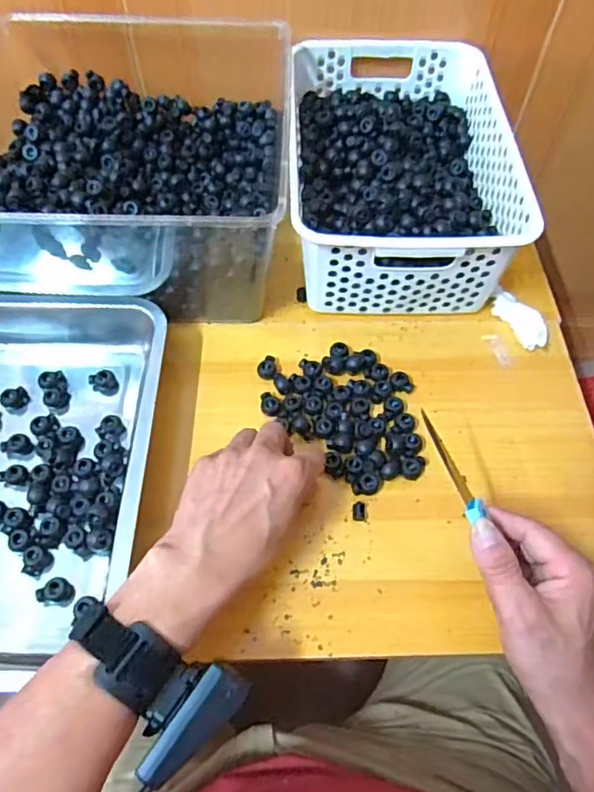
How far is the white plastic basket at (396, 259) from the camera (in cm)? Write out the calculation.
Edges: (415, 39), (415, 314)
Actual size: about 28.2 cm
Apparent size = 314 - 39 = 275 px
Focal length: about 570 px
Distance = focal length * actual size / apparent size = 570 * 28.2 / 275 = 58.5 cm
